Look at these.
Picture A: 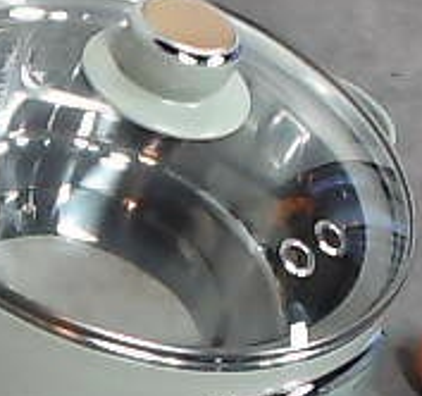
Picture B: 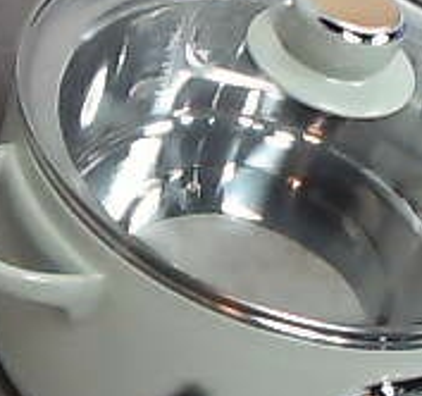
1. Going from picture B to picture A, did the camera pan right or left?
right
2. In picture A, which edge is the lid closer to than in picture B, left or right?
left
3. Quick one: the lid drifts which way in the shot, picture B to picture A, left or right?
left
